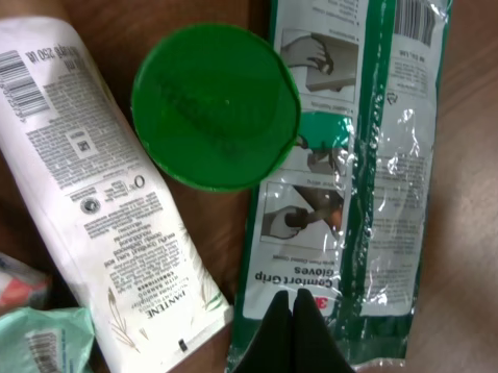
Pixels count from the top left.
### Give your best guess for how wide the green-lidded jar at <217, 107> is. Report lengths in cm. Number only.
7

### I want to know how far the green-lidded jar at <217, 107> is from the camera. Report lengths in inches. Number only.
5

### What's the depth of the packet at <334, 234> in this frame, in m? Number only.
0.22

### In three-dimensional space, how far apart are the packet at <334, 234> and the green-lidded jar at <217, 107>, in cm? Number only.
12

